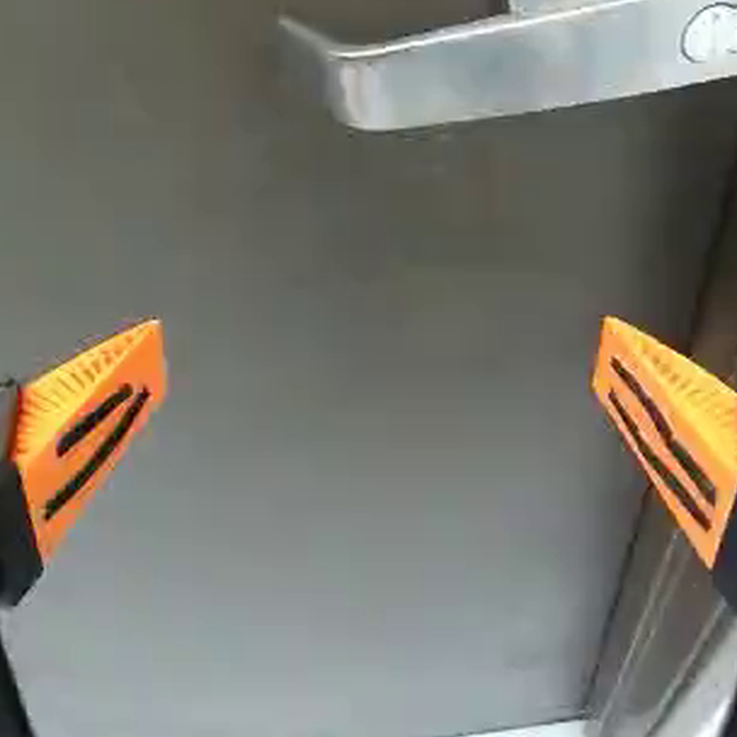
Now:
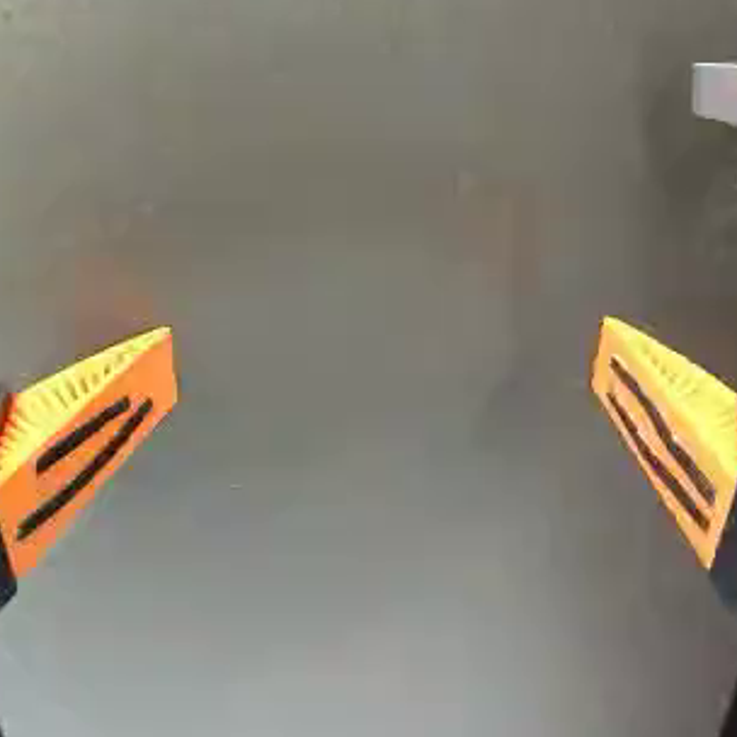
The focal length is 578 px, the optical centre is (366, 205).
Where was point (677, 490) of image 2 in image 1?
on the gripper
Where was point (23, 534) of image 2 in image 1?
on the gripper
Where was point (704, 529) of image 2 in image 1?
on the gripper
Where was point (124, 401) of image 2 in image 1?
on the gripper
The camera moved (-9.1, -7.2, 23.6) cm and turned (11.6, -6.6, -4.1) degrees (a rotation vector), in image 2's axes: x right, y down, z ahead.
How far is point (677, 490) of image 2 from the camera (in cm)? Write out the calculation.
Match in image 1: it moves with the camera, so can't triangulate
Depth by eye: about 13.7 cm
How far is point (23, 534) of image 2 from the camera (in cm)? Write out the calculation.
Match in image 1: it moves with the camera, so can't triangulate
Depth by eye: about 11.8 cm
